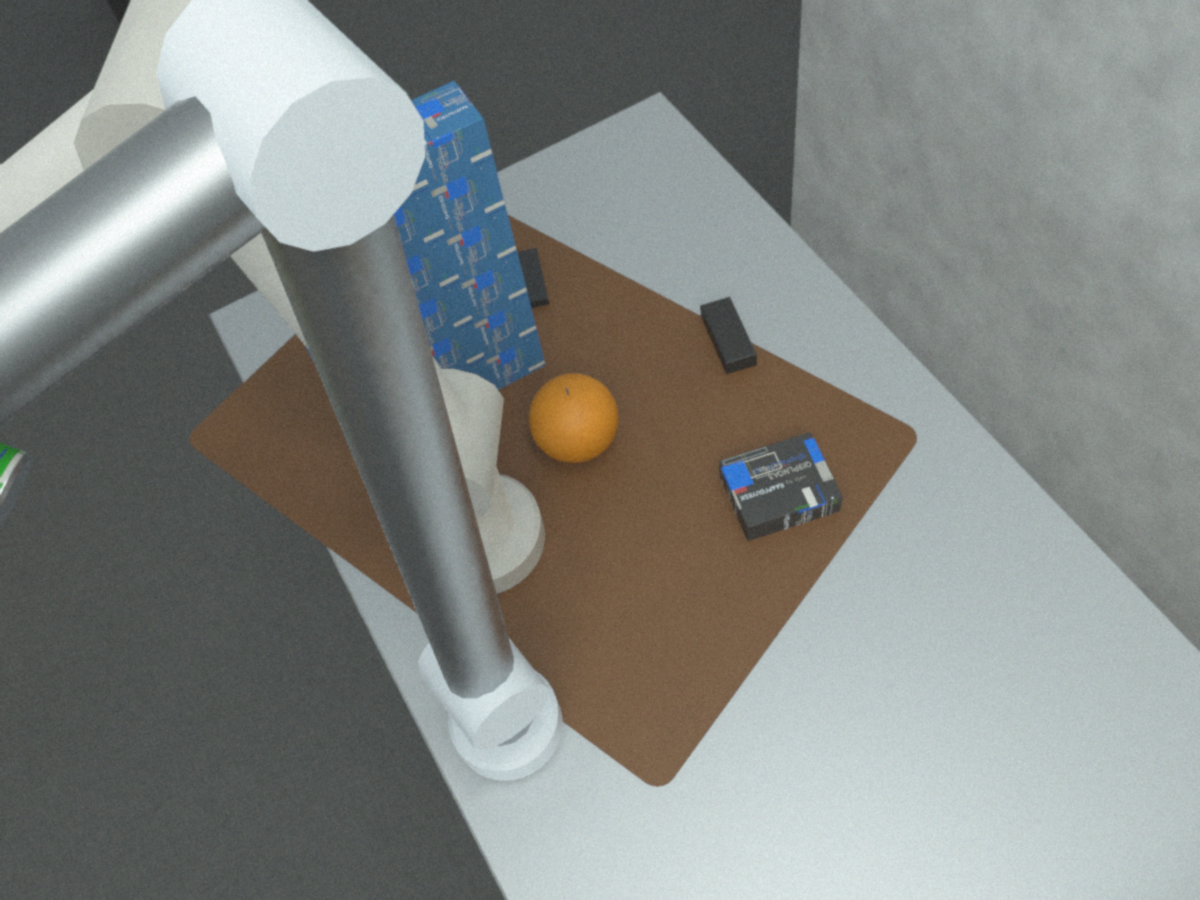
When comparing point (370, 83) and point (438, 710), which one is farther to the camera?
point (438, 710)

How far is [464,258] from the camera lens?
958mm

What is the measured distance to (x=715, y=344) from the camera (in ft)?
3.621

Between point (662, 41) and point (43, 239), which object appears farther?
point (662, 41)

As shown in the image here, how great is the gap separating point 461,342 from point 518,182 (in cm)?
30.9

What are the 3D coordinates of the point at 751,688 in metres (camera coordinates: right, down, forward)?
(0.125, 0.197, 0.932)

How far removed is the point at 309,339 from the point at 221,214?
9.9 cm

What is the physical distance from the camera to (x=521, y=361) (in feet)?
3.616

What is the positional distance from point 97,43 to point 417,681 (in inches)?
102.76

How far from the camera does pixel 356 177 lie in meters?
0.402

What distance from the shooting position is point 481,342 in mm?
1051

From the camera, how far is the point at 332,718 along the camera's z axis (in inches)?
74.79

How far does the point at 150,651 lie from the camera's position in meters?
2.002

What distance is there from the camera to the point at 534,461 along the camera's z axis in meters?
1.070

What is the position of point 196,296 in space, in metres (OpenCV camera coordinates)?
(-0.870, -0.331, 2.437)

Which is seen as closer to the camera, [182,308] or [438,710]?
[438,710]

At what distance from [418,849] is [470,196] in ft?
3.967
